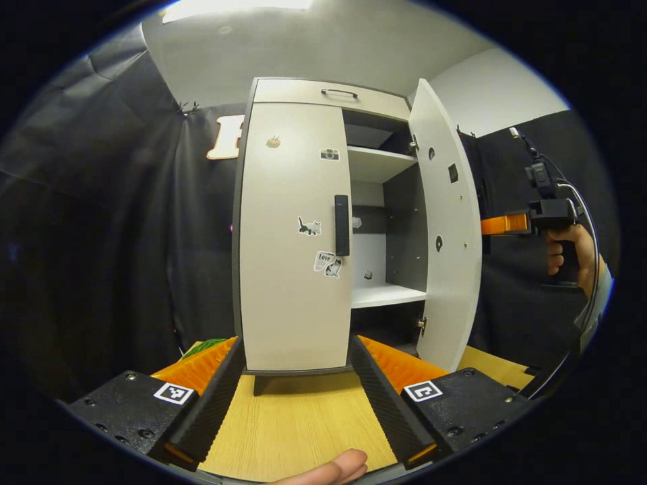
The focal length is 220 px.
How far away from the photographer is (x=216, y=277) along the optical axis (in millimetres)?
823

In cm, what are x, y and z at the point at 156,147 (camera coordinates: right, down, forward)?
(-65.2, -44.9, 59.2)

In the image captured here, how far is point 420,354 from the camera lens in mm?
521

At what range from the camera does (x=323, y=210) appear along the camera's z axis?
46.7 centimetres

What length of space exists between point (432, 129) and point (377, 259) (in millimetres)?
564

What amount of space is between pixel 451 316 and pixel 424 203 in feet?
1.132

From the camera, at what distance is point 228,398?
0.081 meters

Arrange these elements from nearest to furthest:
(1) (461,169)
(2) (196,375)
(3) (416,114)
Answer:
(2) (196,375)
(1) (461,169)
(3) (416,114)

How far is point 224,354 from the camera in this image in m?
0.108

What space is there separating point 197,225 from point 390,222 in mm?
787

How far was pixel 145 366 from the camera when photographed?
0.444 meters

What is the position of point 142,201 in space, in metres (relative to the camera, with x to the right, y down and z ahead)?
(-0.643, -0.174, 0.562)

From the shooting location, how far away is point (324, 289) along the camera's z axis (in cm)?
46.6

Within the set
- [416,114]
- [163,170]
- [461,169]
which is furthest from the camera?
[163,170]

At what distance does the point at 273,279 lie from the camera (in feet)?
1.448

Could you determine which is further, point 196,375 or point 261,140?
point 261,140

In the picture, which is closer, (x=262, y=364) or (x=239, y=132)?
(x=262, y=364)

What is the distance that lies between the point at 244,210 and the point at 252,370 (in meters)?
0.448

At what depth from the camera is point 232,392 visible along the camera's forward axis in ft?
0.292

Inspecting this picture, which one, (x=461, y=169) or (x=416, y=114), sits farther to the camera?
(x=416, y=114)

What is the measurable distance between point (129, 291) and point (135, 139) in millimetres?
594

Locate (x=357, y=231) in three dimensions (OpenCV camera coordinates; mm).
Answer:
(130, -48, 812)

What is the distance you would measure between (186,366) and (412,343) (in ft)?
2.266
